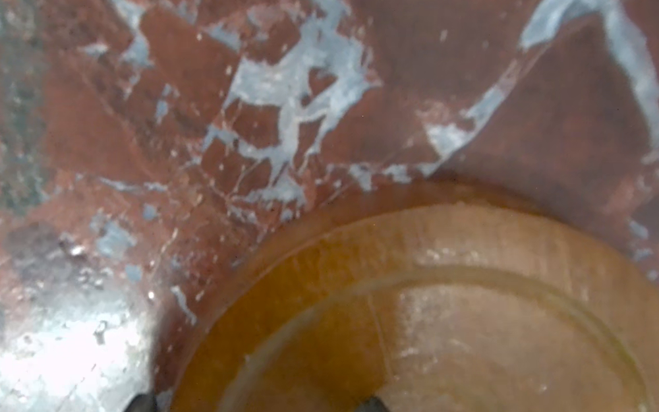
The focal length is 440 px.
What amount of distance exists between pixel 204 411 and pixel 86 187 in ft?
0.15

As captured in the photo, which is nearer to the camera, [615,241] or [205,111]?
[205,111]

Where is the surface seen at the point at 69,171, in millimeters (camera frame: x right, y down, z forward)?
(-50, -6, 79)

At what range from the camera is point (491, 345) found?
0.313ft

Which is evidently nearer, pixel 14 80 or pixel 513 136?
pixel 14 80

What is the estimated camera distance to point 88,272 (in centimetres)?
8.6

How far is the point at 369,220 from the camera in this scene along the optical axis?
0.269 ft

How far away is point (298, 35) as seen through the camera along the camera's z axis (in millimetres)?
78

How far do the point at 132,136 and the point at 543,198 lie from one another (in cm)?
8.1

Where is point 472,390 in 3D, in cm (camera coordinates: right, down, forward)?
(2.7, 3.4, 10.0)

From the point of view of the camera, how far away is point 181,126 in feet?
0.26

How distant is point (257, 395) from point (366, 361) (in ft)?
0.07

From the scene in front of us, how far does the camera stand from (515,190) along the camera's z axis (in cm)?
9.6

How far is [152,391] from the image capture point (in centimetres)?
9.8

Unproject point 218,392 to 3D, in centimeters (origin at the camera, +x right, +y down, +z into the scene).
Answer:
(-2.2, 3.4, 8.8)

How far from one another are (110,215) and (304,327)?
0.04 meters

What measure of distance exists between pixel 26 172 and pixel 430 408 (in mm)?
93

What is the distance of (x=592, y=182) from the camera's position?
0.321ft

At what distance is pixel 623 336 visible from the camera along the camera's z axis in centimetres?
9.7

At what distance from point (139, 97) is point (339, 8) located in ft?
0.13
